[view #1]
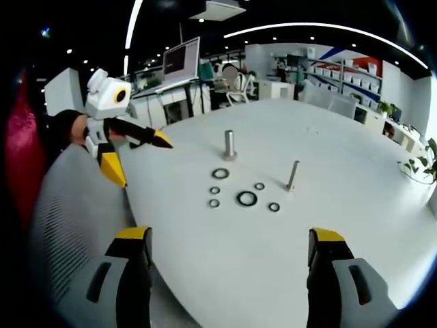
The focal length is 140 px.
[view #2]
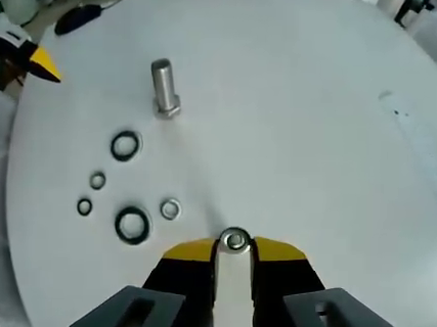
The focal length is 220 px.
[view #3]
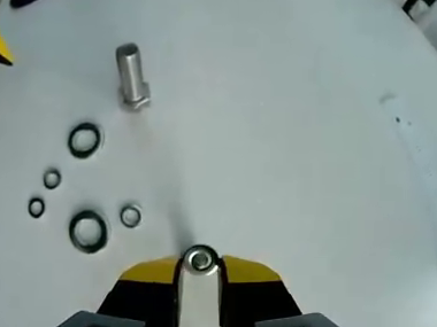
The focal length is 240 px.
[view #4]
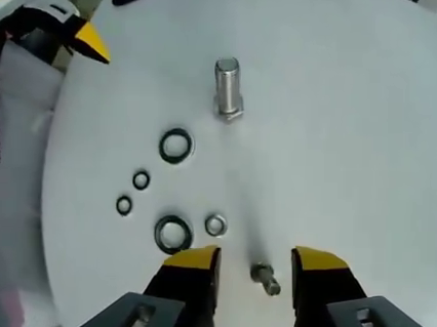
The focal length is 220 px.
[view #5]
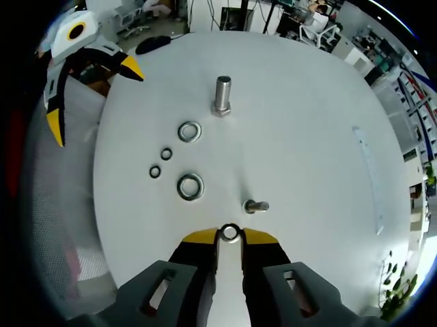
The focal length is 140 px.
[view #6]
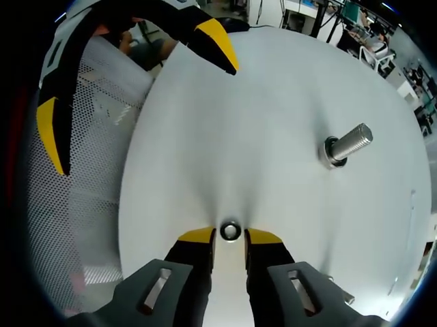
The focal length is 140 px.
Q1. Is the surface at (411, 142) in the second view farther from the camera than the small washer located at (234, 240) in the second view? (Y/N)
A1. Y

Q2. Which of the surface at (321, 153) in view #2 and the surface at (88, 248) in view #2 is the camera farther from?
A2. The surface at (321, 153) in view #2

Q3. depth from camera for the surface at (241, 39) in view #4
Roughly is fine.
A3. 0.24 m

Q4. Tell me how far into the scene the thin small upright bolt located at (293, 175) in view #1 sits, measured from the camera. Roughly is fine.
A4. 0.22 m

